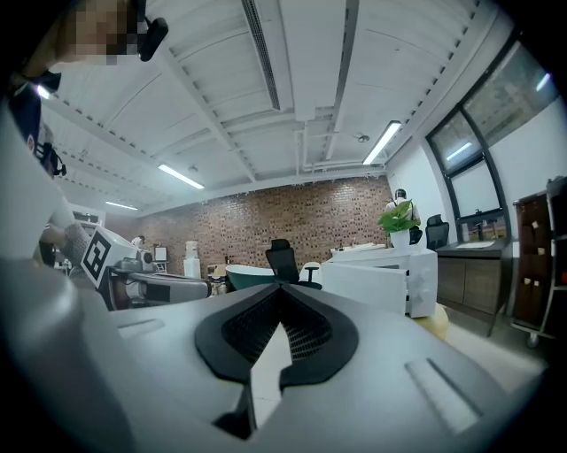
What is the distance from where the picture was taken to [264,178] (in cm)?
337.5

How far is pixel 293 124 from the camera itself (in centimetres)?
186.2

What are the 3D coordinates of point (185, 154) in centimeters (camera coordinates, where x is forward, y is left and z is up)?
(212.0, 191.6, 136.0)

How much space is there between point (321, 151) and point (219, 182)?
2.746 m

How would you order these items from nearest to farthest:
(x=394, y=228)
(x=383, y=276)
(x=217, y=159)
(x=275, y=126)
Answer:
(x=383, y=276) < (x=394, y=228) < (x=275, y=126) < (x=217, y=159)

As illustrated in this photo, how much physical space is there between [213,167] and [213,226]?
59.25 inches

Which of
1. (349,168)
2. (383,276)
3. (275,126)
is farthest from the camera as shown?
(349,168)

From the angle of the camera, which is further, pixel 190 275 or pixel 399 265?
pixel 190 275

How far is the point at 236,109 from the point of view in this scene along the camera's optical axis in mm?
1467

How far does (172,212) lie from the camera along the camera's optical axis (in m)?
3.580

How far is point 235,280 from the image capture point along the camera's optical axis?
2329 millimetres

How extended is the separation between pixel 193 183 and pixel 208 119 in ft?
5.132

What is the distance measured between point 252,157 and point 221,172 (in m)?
0.920

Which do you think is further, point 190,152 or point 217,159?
point 217,159

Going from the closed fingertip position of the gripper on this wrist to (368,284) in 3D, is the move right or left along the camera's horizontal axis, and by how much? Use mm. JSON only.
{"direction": "right", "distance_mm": 260}

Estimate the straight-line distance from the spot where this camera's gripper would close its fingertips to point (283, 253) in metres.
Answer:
1.919

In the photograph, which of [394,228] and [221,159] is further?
[221,159]

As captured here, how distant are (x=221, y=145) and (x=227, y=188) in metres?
1.364

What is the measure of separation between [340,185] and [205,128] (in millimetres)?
2992

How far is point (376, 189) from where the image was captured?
9.466ft

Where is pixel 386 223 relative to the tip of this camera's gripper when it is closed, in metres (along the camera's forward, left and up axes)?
(0.360, -0.430, 0.053)

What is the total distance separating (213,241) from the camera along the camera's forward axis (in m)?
3.232

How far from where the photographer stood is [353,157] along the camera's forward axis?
283.6 centimetres

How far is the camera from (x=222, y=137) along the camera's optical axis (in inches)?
67.97

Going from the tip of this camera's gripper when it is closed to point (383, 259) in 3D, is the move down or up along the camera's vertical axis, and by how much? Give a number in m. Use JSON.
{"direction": "down", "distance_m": 0.083}

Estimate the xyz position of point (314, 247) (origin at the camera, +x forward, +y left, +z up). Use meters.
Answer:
(2.903, -0.690, -0.534)

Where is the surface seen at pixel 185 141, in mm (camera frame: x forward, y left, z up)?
(1789, 1678, 1420)
